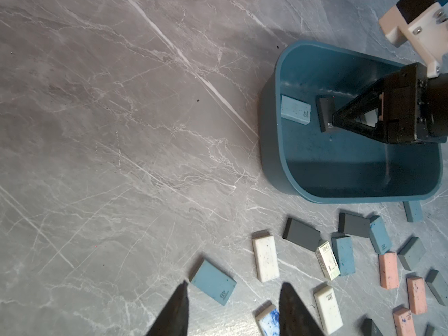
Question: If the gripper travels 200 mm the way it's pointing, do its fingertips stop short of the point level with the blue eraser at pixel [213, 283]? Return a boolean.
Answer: False

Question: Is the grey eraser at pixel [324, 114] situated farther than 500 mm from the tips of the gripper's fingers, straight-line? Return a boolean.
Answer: False

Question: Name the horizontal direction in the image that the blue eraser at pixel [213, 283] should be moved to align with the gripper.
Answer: Right

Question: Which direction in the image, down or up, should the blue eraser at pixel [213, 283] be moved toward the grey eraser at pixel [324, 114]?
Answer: Up

